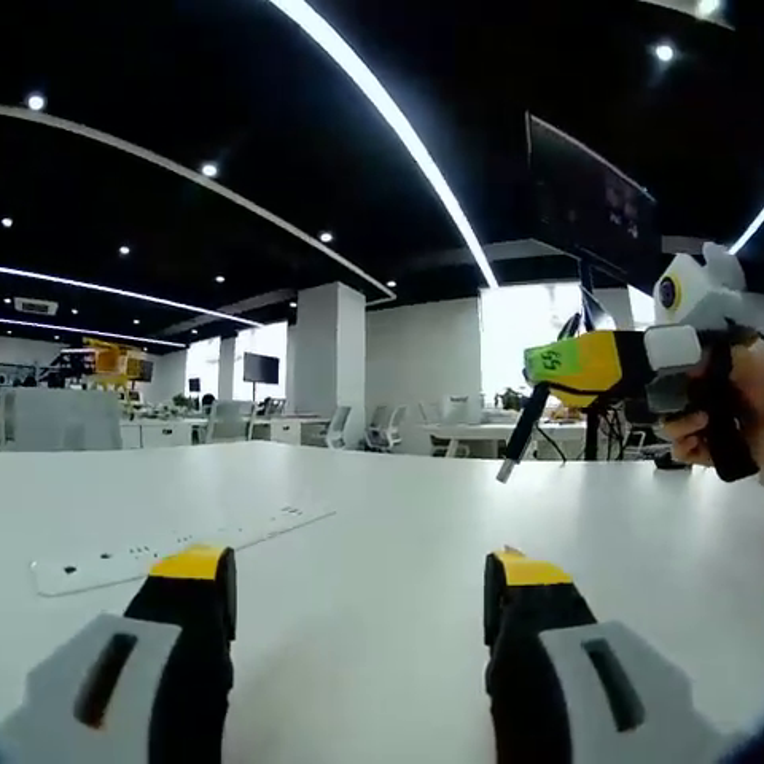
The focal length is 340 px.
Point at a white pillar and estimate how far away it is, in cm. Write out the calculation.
Pixel: (330, 370)
Endpoints: (295, 364), (365, 364)
Size in pixels = 365 - 295 = 70 px
Actual size ≈ 96.5 cm
Distance from the camera = focal length * actual size / size in pixels = 340 * 96.5 / 70 = 468.7 cm
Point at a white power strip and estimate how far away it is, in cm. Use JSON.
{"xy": [96, 569], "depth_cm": 15.2}
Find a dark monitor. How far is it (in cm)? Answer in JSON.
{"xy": [258, 366], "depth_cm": 409.4}
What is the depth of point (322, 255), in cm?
402.9
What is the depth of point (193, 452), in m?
0.730
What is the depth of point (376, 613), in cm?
15.7
